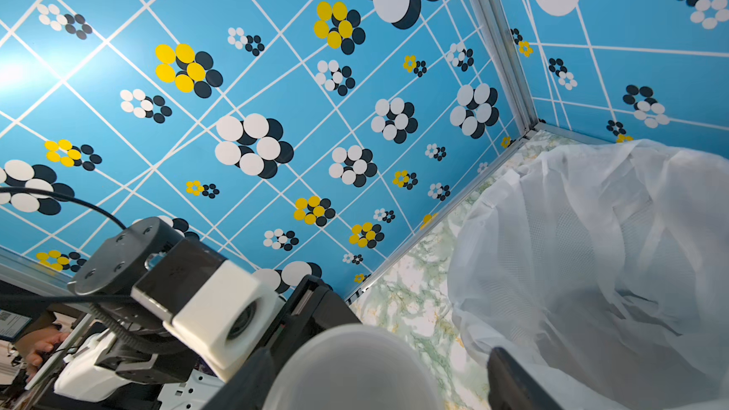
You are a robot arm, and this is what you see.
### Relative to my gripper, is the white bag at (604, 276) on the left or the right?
Right.

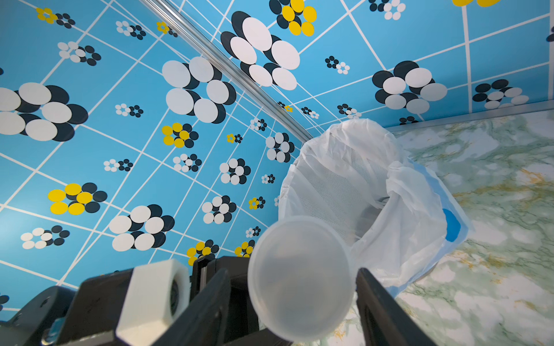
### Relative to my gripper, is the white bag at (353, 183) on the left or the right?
Right.

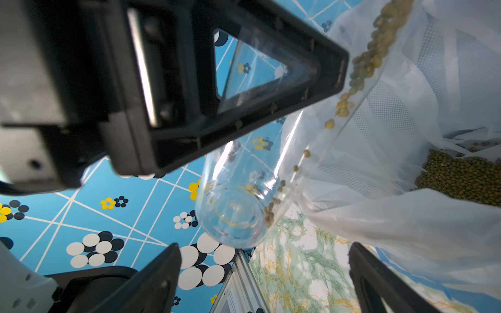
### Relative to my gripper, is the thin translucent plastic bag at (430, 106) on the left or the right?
Right.

